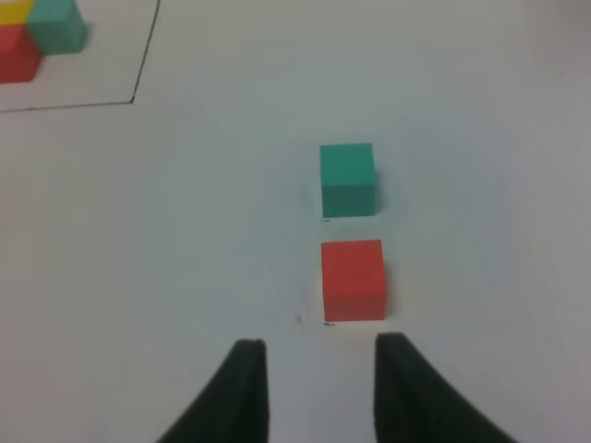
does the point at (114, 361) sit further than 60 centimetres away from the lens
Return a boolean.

false

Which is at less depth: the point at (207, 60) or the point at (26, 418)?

the point at (26, 418)

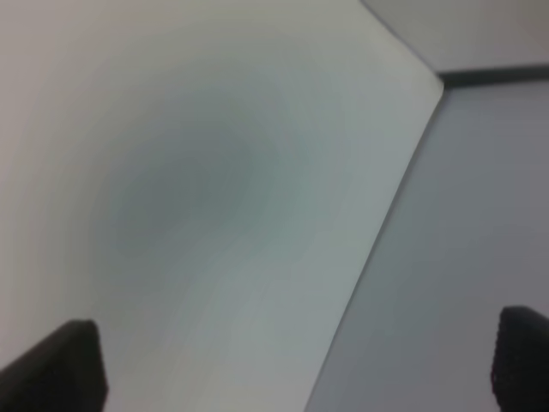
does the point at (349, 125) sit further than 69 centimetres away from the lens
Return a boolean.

false

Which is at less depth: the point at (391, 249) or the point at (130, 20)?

the point at (130, 20)

